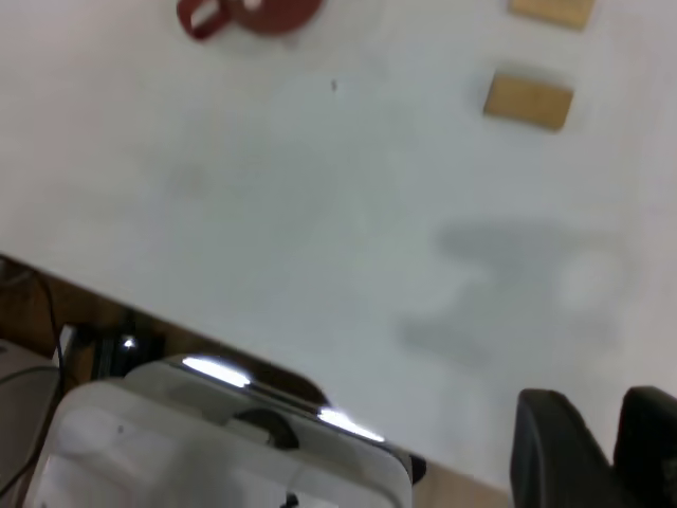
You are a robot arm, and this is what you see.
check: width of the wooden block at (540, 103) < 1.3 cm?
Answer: No.
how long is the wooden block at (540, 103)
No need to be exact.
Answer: 6 cm.
